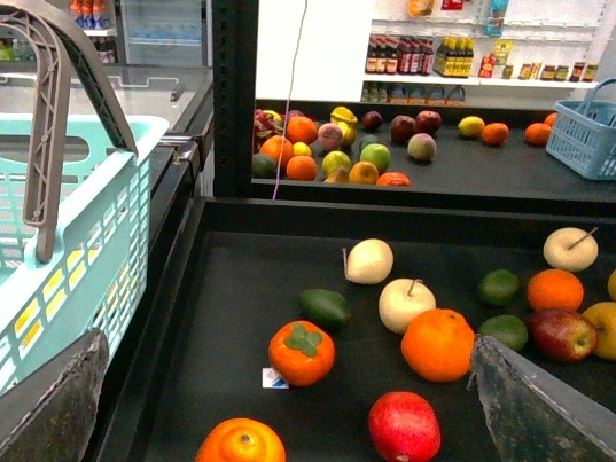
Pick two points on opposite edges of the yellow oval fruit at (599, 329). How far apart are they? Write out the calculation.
True size ≈ 7.9 cm
Opposite edges: (599, 303), (599, 357)
Apparent size = 357 - 303 = 54 px
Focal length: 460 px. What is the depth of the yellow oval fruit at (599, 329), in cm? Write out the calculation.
Distance = focal length × true size / apparent size = 460 × 7.9 / 54 = 67.3 cm
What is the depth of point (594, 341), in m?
0.635
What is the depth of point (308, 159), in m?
1.146
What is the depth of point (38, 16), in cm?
22.8
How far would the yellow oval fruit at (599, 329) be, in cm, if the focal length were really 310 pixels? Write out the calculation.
Distance = focal length × true size / apparent size = 310 × 7.9 / 54 = 45.4 cm
